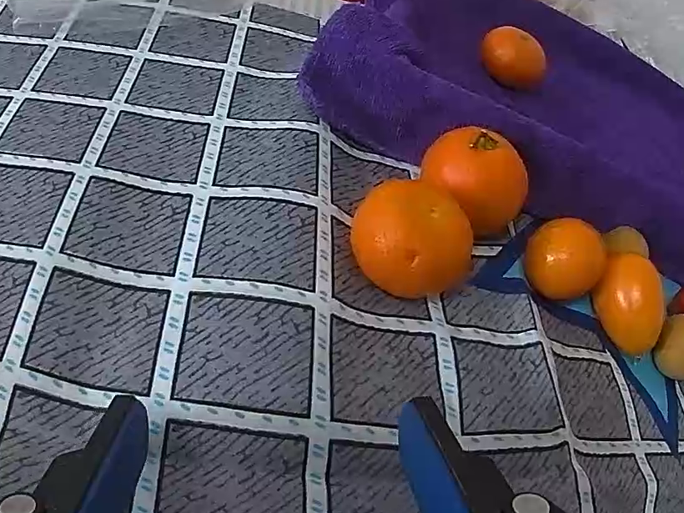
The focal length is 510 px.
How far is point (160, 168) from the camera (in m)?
0.175
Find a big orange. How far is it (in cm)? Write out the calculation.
Position in the image: (409, 232)
Edge pixels: (411, 180), (411, 298)
Span in pixels = 298 - 180 = 118 px
Actual span ≈ 3.7 cm
Depth = focal length × actual span / span in pixels = 510 × 3.7 / 118 = 16.0 cm
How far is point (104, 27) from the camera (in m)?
0.216
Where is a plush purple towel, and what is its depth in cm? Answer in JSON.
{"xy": [608, 133], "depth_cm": 26.7}
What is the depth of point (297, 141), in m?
0.190
